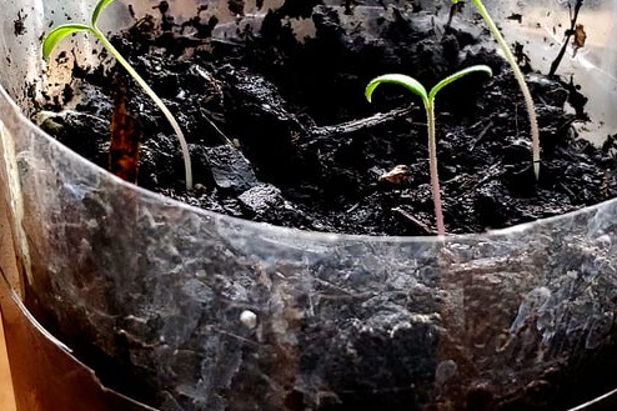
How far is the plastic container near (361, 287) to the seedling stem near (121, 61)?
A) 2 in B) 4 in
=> A
